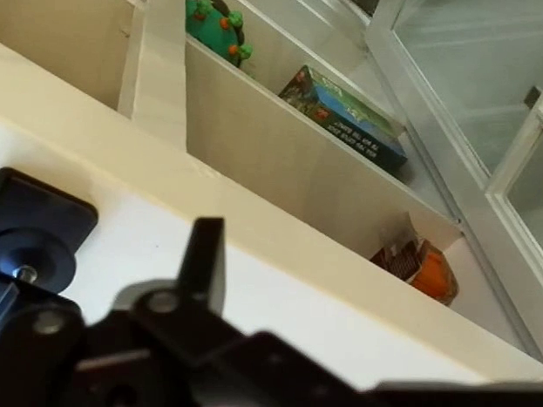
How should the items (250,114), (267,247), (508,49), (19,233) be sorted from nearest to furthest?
1. (19,233)
2. (267,247)
3. (250,114)
4. (508,49)

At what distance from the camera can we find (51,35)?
0.660 metres

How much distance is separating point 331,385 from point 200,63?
2.122 ft

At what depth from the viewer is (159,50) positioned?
539 millimetres

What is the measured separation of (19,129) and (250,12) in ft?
2.361

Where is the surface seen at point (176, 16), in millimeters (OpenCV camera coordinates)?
(-93, -184, 620)

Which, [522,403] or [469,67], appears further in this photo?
[469,67]

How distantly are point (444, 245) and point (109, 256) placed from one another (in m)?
0.648

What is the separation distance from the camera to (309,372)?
91 millimetres

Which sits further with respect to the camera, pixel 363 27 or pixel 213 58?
pixel 363 27

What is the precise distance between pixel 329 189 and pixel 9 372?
0.747 metres

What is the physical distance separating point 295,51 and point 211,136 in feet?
1.012

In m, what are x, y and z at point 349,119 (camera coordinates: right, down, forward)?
(0.119, -0.127, 0.962)

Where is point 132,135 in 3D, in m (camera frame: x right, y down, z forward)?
(-0.078, -0.038, 0.355)

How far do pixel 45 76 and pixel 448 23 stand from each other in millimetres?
1001

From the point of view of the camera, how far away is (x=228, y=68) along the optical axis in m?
0.712

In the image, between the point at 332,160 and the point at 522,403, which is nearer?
the point at 522,403

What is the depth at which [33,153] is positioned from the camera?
303 mm

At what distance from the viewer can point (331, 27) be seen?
1303 mm

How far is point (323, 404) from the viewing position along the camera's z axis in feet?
0.278

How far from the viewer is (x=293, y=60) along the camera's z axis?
1.012 metres

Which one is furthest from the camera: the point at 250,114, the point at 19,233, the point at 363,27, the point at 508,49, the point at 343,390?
the point at 363,27

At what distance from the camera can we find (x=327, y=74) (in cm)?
104.5
